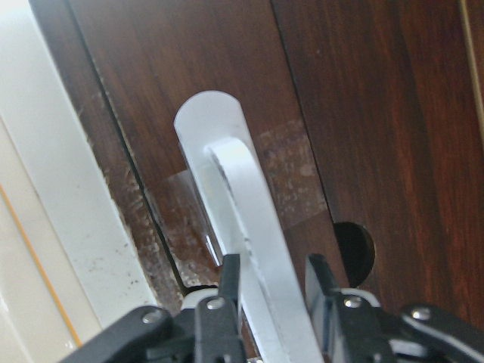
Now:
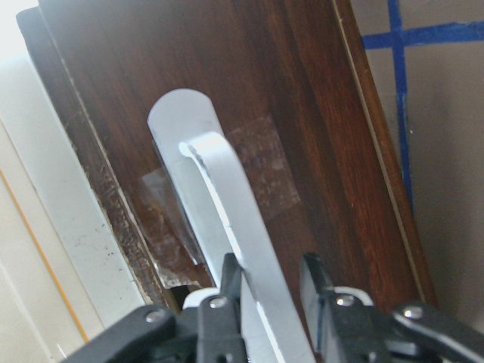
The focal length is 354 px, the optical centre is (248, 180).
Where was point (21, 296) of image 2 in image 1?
[20, 331]
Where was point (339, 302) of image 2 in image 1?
on the gripper
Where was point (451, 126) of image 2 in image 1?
out of view
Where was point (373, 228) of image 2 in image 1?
[470, 260]
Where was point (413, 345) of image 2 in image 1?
on the gripper
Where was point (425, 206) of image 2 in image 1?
out of view
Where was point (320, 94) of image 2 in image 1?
[422, 81]
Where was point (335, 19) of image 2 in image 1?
out of view
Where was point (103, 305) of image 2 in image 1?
hidden
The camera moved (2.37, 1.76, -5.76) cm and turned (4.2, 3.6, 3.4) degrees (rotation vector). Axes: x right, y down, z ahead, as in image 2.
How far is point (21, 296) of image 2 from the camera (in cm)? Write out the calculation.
Same point in image 1: (20, 331)
Lens distortion: small
Without the rotation = (20, 331) rotated by (-4.2, -3.6, -3.4) degrees = (-11, 386)
Shift in y = 386 − 296 = 90 px
Pixels from centre = 386 − 180 = 206 px
Depth = (focal length × move down − pixels from centre × move ahead) / shift = (354 × 1.76 − 206 × (-5.76)) / 90 = (623.04 − (-1186.56)) / 90 = 1809.6 / 90 = 20.1 cm
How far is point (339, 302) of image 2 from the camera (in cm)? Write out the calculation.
Same point in image 1: it moves with the camera, so can't triangulate
Depth ≈ 10.8 cm
